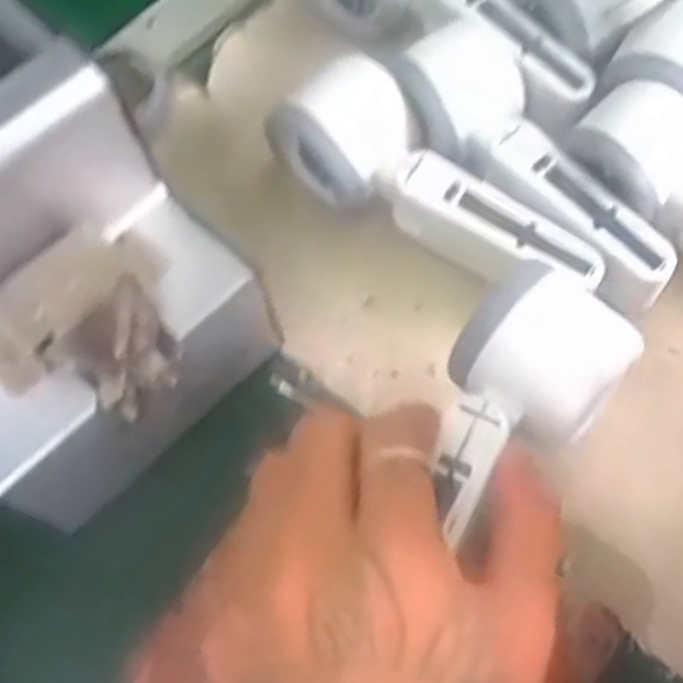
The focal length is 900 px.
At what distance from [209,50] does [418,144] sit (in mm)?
140

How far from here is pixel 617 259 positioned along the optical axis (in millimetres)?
383

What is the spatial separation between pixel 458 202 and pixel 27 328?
0.598 ft

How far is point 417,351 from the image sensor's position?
16.43 inches

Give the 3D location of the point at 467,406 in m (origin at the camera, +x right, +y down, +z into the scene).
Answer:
(0.044, 0.023, 0.306)

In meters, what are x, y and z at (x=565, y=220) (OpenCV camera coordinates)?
(0.099, -0.053, 0.391)

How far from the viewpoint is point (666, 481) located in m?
0.385

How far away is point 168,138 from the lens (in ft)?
1.553

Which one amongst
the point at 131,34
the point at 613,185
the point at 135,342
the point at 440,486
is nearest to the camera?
the point at 440,486

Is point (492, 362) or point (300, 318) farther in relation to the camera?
point (300, 318)

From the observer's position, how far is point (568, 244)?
389 mm

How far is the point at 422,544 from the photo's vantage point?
9.66 inches

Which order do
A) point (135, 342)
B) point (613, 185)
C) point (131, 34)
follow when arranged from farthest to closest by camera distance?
1. point (131, 34)
2. point (613, 185)
3. point (135, 342)

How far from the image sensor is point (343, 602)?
231 mm

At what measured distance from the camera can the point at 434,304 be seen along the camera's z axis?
426 mm

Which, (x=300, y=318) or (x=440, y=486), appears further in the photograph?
(x=300, y=318)

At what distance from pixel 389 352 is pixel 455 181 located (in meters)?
0.083

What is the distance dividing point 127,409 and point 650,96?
0.262 m

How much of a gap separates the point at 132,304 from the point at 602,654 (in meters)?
0.214

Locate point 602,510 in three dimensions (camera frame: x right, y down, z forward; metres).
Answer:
(0.113, 0.073, 0.378)

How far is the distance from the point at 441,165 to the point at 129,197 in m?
0.133

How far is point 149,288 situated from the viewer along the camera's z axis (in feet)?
1.155

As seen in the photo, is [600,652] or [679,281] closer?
[600,652]
